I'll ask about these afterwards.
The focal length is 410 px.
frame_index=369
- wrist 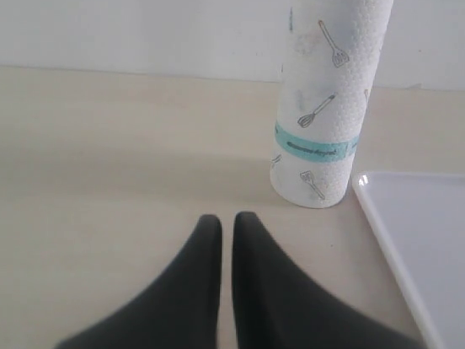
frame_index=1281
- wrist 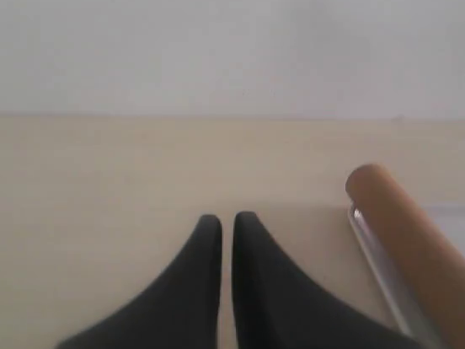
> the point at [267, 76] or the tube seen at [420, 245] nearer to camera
the tube seen at [420, 245]
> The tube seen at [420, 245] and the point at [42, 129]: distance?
about 548 millimeters
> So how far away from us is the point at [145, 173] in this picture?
about 537 millimeters
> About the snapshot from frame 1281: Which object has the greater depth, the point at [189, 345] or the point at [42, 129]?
the point at [42, 129]
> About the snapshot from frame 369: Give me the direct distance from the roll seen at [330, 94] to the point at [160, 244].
about 197 millimeters
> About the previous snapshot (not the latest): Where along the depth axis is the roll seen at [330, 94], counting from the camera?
about 349 millimeters
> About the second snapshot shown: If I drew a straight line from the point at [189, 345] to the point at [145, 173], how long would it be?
about 493 millimeters
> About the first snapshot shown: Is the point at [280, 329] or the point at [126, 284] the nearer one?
the point at [280, 329]
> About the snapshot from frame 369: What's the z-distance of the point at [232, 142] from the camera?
about 520 millimeters
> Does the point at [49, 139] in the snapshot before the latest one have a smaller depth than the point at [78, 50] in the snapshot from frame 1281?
yes
